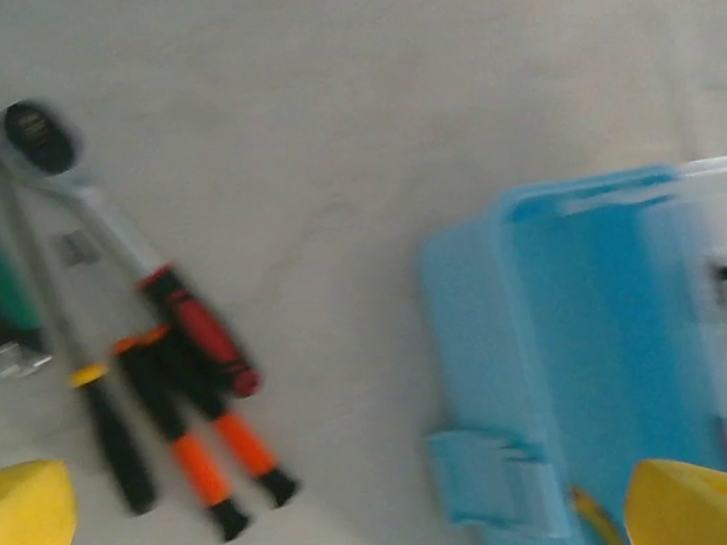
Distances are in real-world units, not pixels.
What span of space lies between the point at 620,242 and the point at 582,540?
0.18 meters

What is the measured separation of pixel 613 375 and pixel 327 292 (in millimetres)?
209

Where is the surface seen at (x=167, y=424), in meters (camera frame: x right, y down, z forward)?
(-0.078, 0.061, 0.215)

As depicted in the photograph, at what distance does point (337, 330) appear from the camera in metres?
0.27

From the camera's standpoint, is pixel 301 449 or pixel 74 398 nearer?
pixel 74 398

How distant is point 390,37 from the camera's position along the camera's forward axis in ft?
1.03

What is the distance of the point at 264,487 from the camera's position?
0.773ft

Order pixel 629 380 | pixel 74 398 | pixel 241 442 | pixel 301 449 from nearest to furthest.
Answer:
pixel 74 398 → pixel 241 442 → pixel 301 449 → pixel 629 380

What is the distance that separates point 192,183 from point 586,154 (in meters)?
0.27

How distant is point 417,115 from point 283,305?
13.7cm

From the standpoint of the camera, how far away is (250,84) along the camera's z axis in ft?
0.88

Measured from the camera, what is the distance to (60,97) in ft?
0.74

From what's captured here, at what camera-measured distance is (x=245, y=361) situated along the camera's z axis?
0.23 m

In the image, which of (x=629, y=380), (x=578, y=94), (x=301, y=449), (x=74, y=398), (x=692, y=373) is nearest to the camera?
(x=74, y=398)

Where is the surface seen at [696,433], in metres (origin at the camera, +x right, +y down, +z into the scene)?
(0.169, 0.082, 0.280)

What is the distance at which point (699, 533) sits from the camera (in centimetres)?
7.7

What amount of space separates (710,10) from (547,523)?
0.47m

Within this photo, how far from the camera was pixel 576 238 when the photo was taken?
363mm

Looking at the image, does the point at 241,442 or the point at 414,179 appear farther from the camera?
the point at 414,179

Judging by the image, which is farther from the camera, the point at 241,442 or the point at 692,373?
the point at 692,373

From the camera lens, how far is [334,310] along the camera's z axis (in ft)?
0.90

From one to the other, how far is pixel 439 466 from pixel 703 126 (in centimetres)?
36.9

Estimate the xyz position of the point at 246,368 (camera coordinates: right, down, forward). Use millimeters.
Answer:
(-50, 41, 232)
